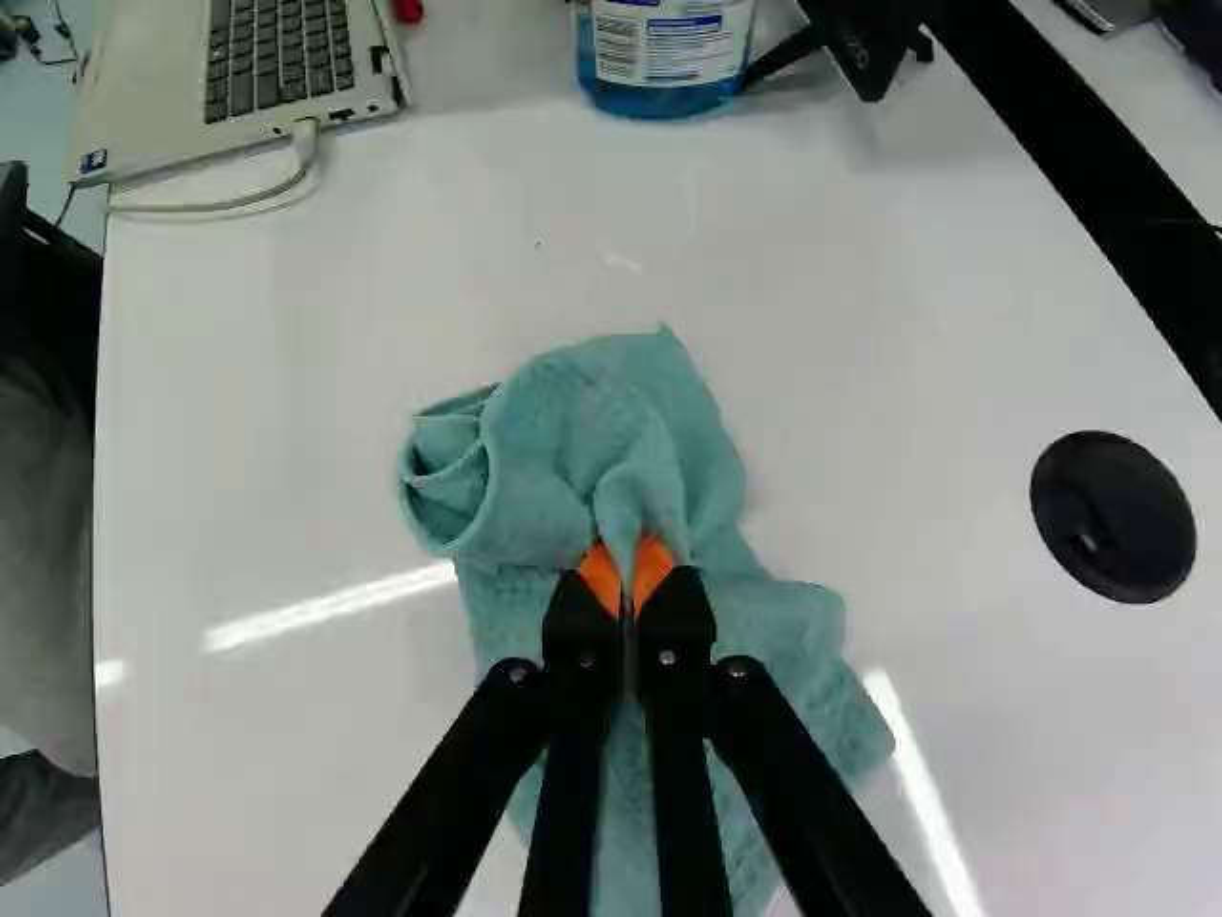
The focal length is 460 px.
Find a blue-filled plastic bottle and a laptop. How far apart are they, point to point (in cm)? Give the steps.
Blue-filled plastic bottle: pixel (655, 58), depth ≈ 26.9 cm
Laptop: pixel (188, 81), depth ≈ 29.6 cm
Gap across the image ≈ 31.8 cm
Depth gap = 29.6 - 26.9 = 2.7 cm
Straight-line distance = √(gap across the image² + depth gap²) = √(31.8² + 2.7²) = 31.9 cm
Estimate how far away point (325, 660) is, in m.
0.203
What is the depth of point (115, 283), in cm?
25.8
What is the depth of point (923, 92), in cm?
31.7
